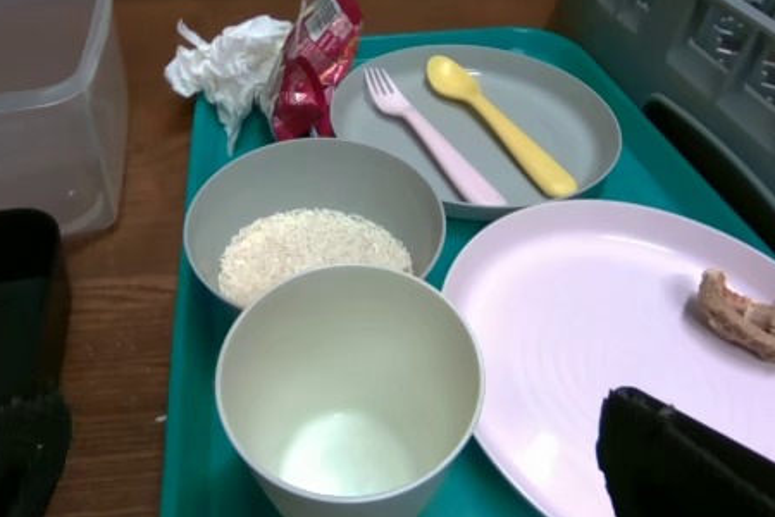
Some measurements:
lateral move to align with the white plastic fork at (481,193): Right 8.6 centimetres
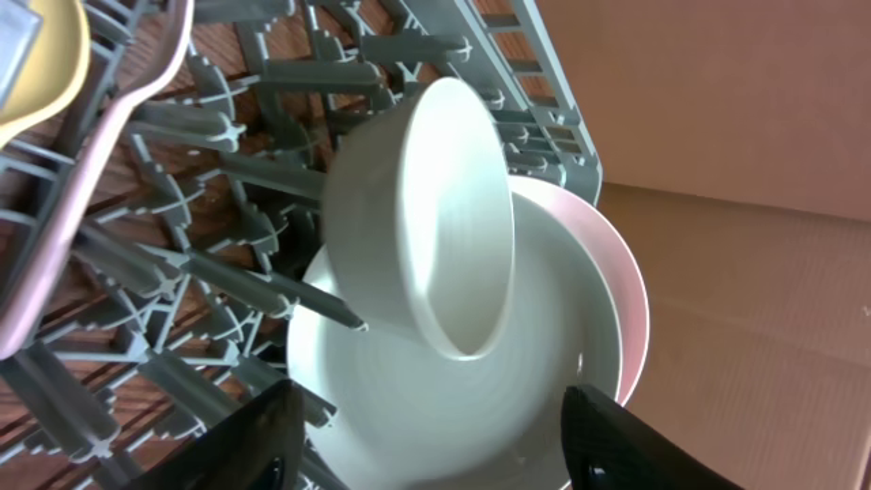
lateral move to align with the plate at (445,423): Right 0.7 centimetres
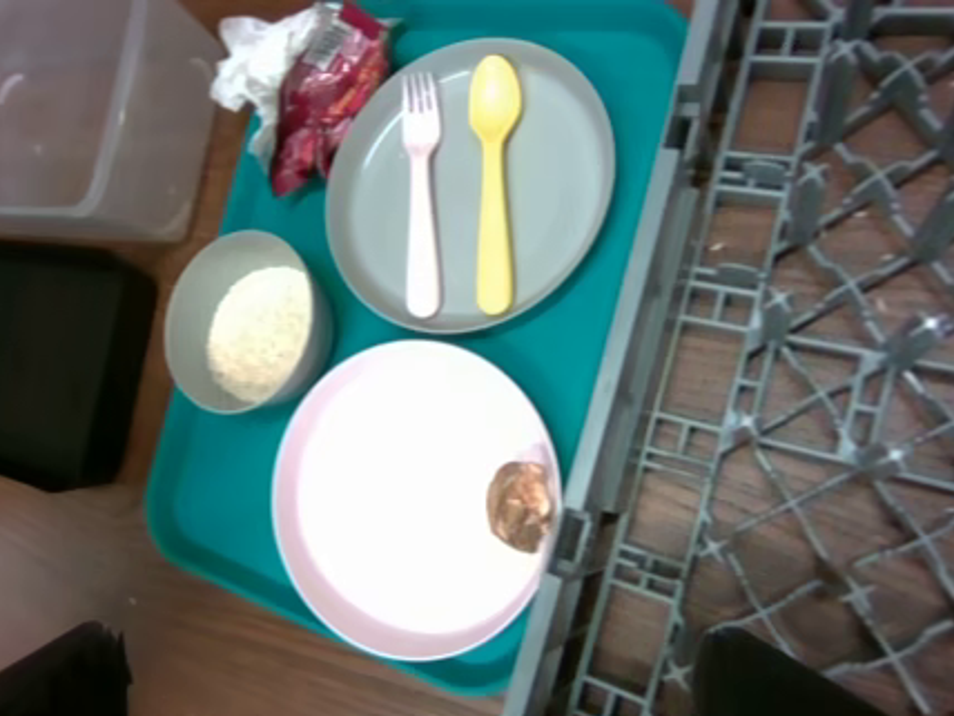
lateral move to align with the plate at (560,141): Right 8.8 centimetres
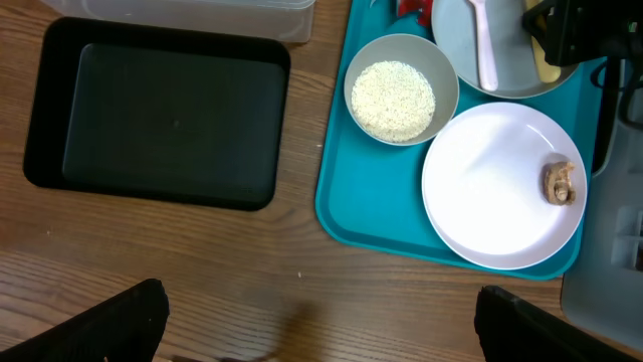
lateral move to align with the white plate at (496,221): Right 20.2 centimetres
